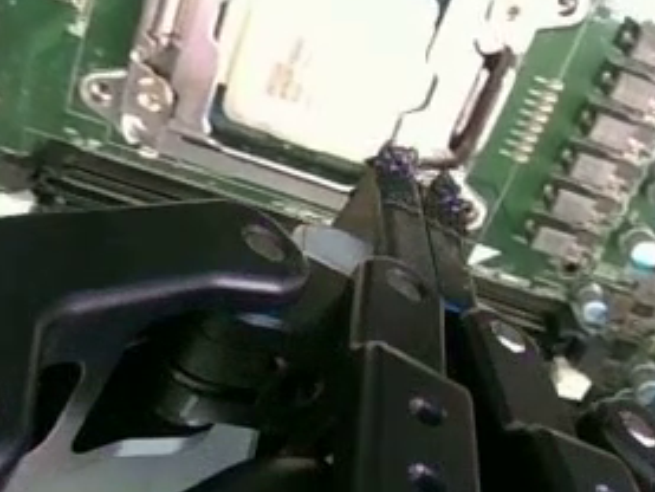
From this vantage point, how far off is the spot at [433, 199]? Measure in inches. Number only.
6.1
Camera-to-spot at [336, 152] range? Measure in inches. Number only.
8.7
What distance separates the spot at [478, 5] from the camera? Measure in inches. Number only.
8.1
